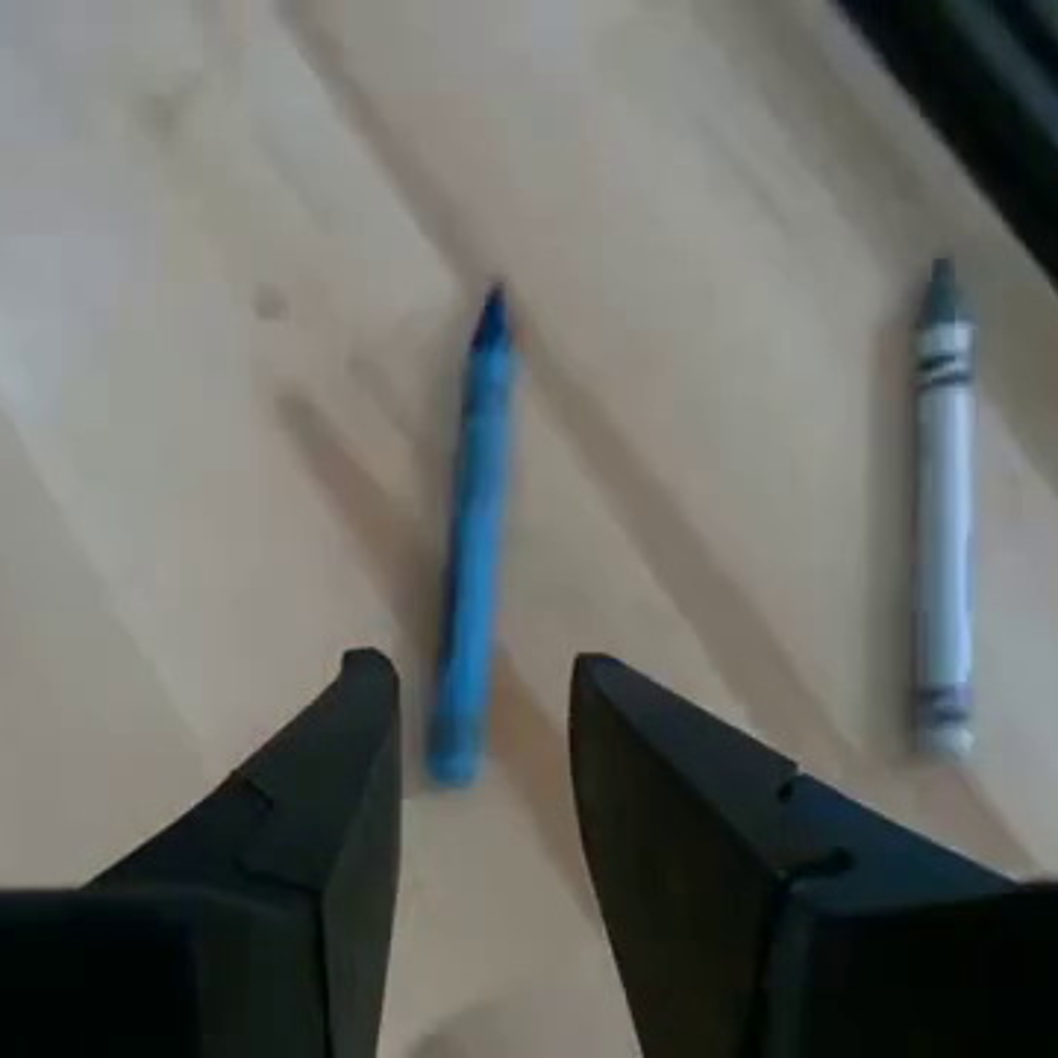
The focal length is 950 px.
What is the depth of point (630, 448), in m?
0.18
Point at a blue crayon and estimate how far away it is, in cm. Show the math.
Pixel: (468, 559)
Opposite edges: (453, 787), (494, 289)
Apparent span = sqrt((494 - 453)**2 + (787 - 289)**2) = 500 px
True span ~ 9.2 cm
Distance = focal length * true span / apparent span = 950 * 9.2 / 500 = 17.5 cm
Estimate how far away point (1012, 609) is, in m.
0.17
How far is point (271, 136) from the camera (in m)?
0.19
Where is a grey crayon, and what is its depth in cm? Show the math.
Pixel: (944, 545)
Opposite edges: (940, 753), (946, 259)
Apparent span = sqrt((946 - 940)**2 + (753 - 259)**2) = 494 px
True span ~ 9.3 cm
Distance = focal length * true span / apparent span = 950 * 9.3 / 494 = 17.9 cm
